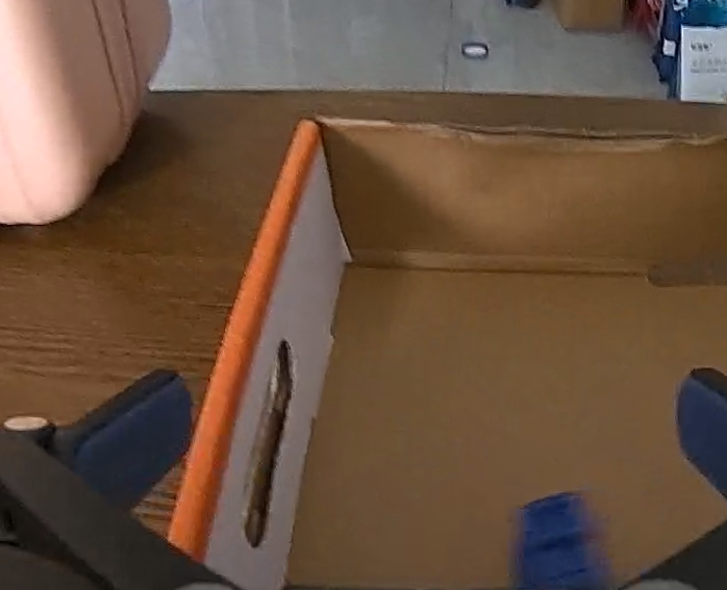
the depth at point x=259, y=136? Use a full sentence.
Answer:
Seen from the camera, point x=259, y=136 lies at a depth of 39.3 centimetres.
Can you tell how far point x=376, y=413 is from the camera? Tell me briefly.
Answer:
The distance from the camera to point x=376, y=413 is 27.1 centimetres.
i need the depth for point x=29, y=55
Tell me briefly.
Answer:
By my estimate, point x=29, y=55 is 27.1 centimetres from the camera.
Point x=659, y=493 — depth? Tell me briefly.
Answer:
Point x=659, y=493 has a depth from the camera of 23.8 centimetres.
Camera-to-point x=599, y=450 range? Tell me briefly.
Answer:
Point x=599, y=450 lies at roughly 25.3 centimetres from the camera.
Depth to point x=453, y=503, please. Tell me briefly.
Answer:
The camera's distance to point x=453, y=503 comes out to 24.5 centimetres.
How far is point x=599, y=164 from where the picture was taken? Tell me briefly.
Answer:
Looking through the camera, point x=599, y=164 is about 27.3 centimetres away.
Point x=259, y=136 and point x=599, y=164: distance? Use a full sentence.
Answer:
Measured point to point, point x=259, y=136 and point x=599, y=164 are 18.7 centimetres apart.
